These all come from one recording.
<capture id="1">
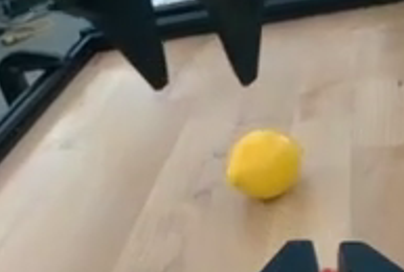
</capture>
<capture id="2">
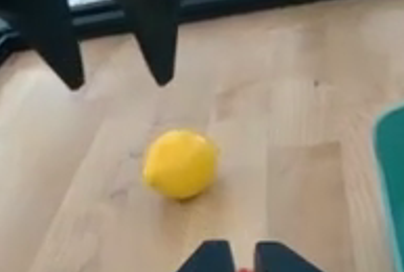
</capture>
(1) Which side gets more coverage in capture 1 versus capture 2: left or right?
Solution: left
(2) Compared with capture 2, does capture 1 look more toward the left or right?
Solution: left
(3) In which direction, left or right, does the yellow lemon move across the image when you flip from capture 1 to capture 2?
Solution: left
